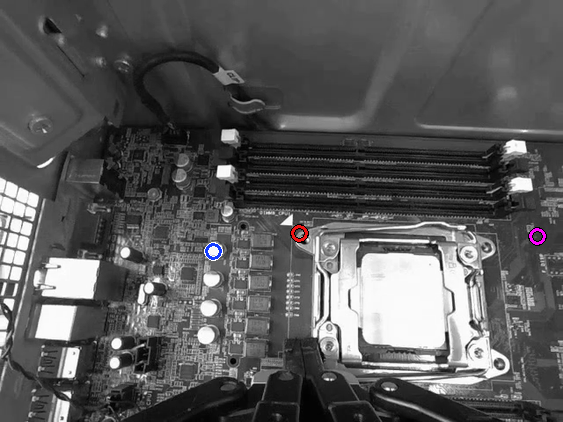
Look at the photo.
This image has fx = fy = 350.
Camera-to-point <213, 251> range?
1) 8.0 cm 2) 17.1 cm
2
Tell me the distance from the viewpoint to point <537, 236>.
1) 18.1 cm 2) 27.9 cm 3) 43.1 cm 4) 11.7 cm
1
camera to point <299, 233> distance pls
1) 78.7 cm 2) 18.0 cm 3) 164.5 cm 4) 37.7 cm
2
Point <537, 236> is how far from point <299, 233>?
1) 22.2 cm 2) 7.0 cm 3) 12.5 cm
3
